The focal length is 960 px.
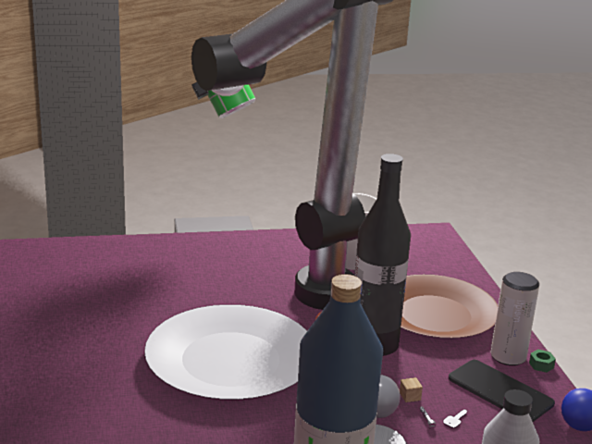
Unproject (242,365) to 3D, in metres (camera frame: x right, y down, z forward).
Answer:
(-0.076, 0.206, 1.371)

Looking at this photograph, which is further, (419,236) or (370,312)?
(419,236)

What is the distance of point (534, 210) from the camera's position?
4197mm

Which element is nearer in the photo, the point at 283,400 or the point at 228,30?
the point at 283,400

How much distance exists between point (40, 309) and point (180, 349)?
25.4 centimetres

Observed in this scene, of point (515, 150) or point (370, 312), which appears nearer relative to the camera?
point (370, 312)

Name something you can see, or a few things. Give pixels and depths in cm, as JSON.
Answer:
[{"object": "phone", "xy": [496, 387], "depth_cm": 134.6}, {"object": "bottle", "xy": [339, 372], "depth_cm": 96.7}]

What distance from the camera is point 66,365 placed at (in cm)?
135.6

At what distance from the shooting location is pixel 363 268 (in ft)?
4.50

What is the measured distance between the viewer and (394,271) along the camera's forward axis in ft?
4.46

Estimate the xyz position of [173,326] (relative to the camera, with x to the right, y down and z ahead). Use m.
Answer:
(-0.184, 0.156, 1.434)

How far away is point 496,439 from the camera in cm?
104.5

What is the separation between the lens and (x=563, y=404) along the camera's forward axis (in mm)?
1269

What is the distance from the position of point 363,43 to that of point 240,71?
7.23 inches

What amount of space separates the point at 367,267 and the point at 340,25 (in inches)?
13.57

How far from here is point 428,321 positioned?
1.51 metres

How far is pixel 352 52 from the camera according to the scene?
135.3cm

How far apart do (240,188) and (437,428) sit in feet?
10.03
